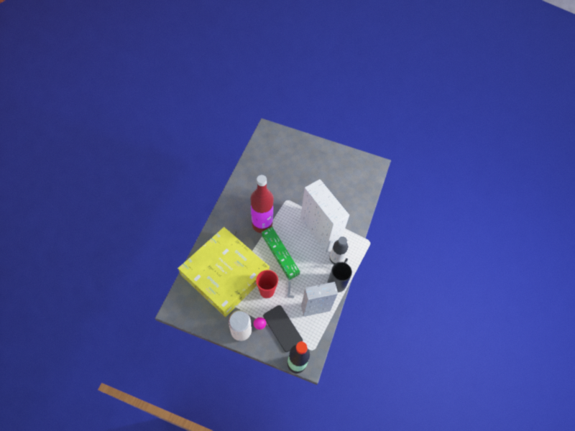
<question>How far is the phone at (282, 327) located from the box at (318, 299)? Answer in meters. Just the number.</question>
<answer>0.19</answer>
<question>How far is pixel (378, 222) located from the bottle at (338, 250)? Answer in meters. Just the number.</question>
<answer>1.23</answer>
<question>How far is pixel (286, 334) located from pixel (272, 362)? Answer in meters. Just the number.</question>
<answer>0.10</answer>
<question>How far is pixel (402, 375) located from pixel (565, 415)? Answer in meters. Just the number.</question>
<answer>0.80</answer>
